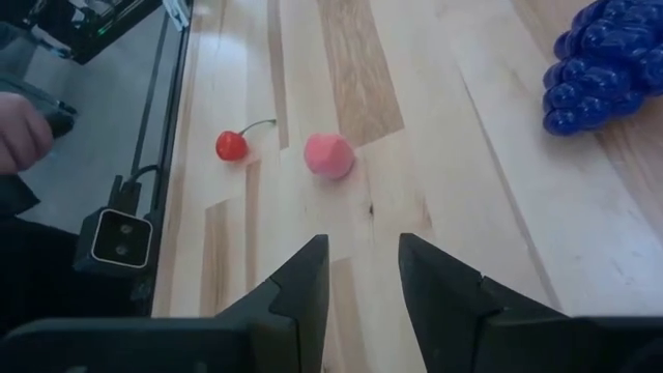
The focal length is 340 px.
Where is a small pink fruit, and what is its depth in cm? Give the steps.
Pixel: (327, 149)
Edge pixels: (305, 156), (353, 156)
Span in the image = 353 − 305 = 48 px
True span ≈ 3.2 cm
Depth = focal length × true span ÷ span in the image = 340 × 3.2 ÷ 48 = 22.7 cm
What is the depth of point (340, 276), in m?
0.20
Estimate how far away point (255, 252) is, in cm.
24.2
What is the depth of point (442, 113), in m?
0.21
